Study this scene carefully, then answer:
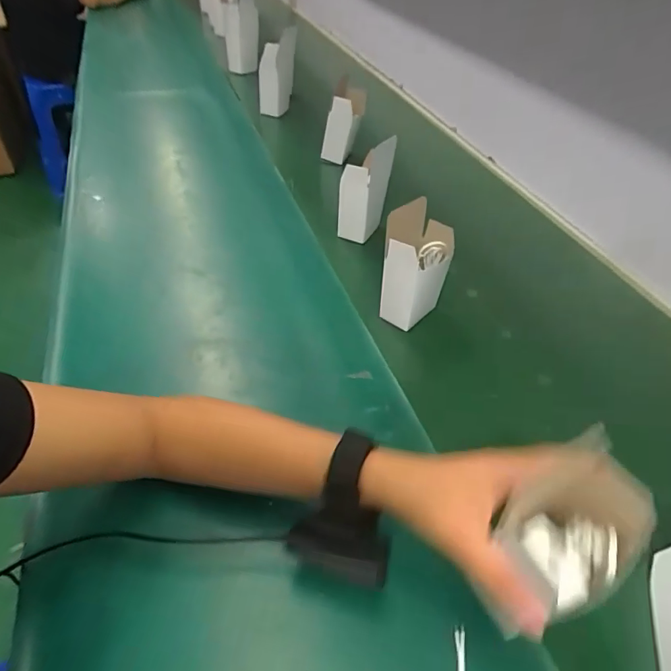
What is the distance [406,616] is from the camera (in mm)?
334

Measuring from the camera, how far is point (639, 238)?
949 millimetres

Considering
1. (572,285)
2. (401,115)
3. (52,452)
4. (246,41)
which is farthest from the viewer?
(246,41)

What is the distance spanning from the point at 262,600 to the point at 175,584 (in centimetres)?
6.6

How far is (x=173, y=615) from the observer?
332 millimetres

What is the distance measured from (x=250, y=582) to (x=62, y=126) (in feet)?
7.862

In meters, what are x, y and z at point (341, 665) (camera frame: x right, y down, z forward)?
(0.004, 0.231, 0.320)

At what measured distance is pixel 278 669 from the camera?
0.318 meters

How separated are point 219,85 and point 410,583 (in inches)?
47.57

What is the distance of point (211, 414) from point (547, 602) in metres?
0.248

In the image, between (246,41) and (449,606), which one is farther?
(246,41)

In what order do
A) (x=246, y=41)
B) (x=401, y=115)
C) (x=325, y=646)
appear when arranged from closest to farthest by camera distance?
(x=325, y=646) < (x=401, y=115) < (x=246, y=41)

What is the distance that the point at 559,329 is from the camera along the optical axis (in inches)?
29.33

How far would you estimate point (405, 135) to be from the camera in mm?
1066

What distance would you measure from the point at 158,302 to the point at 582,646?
111.8cm

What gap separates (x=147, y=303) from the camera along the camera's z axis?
3.895 ft

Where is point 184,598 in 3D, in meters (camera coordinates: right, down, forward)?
(-0.112, 0.195, 0.338)

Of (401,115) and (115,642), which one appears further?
(401,115)

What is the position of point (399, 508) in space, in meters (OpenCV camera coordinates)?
(0.039, 0.107, 0.282)

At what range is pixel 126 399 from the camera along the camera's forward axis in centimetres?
34.9

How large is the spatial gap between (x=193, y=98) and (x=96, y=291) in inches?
21.50

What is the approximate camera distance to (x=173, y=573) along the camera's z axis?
0.345m

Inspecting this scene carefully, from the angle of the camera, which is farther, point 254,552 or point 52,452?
point 254,552
